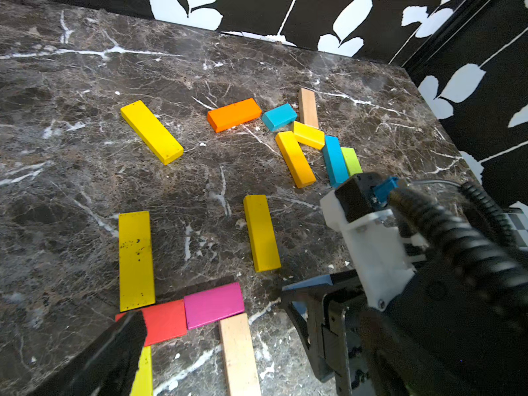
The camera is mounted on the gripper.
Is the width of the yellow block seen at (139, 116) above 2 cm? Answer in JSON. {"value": true}
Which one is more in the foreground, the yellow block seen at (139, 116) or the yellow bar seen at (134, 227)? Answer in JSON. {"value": "yellow bar"}
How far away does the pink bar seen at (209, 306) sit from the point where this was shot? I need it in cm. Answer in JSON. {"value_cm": 22.6}
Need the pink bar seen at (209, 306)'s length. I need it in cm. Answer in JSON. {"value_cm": 5.9}
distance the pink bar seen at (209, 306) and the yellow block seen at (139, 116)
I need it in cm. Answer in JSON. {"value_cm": 23.5}
